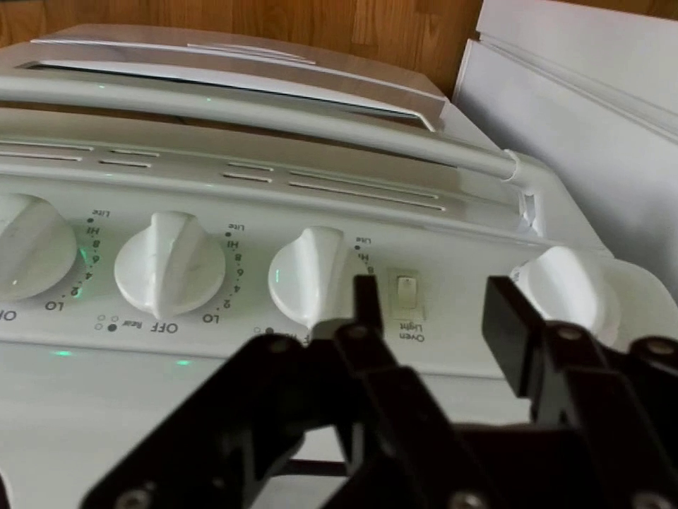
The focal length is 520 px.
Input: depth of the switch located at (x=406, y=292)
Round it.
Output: 11 inches
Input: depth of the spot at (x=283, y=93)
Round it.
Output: 25 inches
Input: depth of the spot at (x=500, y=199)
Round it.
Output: 16 inches
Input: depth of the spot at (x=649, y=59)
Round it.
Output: 19 inches
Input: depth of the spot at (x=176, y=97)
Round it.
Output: 12 inches
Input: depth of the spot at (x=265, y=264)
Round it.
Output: 11 inches
